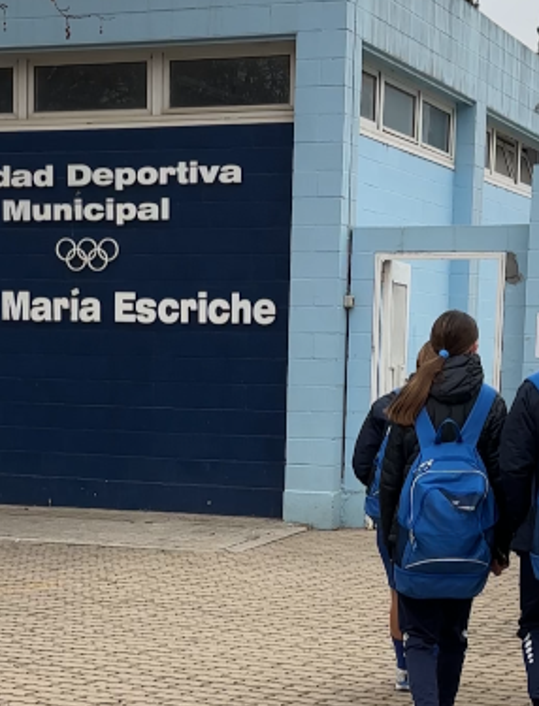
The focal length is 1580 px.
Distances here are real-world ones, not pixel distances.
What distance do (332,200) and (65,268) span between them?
8.55ft

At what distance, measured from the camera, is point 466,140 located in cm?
1683

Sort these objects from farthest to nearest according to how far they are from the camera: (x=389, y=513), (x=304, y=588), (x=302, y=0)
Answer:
(x=302, y=0) → (x=304, y=588) → (x=389, y=513)

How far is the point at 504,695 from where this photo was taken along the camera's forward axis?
7.45 metres

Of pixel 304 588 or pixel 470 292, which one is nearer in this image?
pixel 304 588

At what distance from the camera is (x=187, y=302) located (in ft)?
45.2

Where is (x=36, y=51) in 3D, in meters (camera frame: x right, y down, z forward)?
(-2.09, -2.71, 14.12)

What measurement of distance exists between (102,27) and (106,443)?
3670mm

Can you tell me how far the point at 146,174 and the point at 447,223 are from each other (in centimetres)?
425

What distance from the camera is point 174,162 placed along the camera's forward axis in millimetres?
13744

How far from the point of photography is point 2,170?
46.8 feet

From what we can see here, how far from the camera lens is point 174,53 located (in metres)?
13.8

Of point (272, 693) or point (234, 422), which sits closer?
point (272, 693)

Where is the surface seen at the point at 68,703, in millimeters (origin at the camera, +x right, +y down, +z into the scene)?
(-897, 1566, 7014)

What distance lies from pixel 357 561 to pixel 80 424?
355 centimetres

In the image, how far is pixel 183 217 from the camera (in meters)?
13.8

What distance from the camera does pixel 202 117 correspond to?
13659 millimetres

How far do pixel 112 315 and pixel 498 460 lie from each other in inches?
334

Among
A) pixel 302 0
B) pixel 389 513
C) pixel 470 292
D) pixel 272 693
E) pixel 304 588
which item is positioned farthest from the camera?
pixel 470 292

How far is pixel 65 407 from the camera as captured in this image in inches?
560

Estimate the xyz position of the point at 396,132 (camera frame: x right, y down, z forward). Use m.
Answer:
(1.21, -2.10, 15.06)

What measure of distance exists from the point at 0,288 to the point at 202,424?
2297 millimetres

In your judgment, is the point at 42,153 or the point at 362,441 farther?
the point at 42,153
